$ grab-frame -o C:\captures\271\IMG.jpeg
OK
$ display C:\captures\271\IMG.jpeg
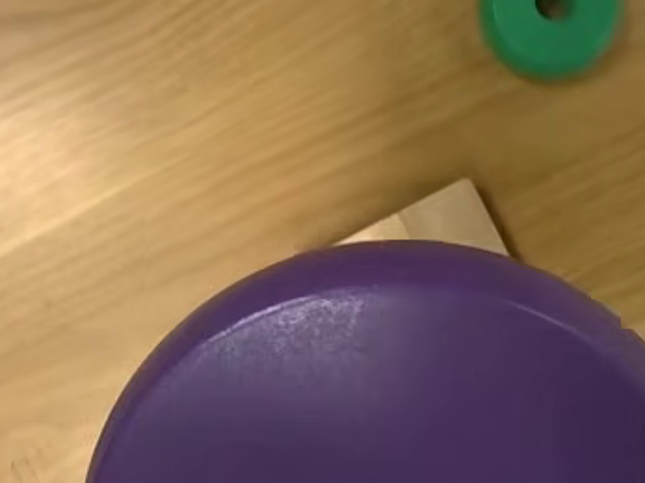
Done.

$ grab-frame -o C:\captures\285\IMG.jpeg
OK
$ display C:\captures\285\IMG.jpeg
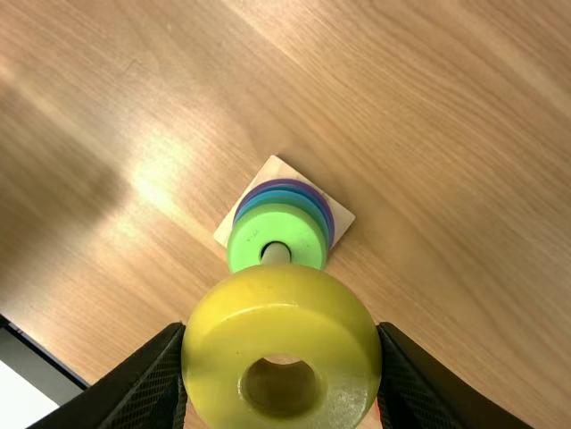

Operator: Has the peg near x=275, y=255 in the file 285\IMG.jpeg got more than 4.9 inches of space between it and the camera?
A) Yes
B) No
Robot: A)
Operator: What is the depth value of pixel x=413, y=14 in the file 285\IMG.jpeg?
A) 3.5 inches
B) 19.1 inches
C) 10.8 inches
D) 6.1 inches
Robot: C)
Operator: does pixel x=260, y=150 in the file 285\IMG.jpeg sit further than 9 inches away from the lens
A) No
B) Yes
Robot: B)
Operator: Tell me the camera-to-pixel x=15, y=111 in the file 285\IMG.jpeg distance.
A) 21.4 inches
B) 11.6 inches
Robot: B)
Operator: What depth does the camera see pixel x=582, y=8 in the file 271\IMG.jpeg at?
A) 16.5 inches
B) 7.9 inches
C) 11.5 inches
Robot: C)
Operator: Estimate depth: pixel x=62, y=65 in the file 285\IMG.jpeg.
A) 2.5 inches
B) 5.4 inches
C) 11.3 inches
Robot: C)
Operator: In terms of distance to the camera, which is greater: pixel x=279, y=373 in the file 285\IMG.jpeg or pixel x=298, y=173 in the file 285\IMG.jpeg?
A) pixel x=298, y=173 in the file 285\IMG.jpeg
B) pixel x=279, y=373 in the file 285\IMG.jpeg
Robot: A)
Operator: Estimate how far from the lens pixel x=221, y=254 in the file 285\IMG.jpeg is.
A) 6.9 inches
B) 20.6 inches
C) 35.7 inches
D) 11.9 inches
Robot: D)
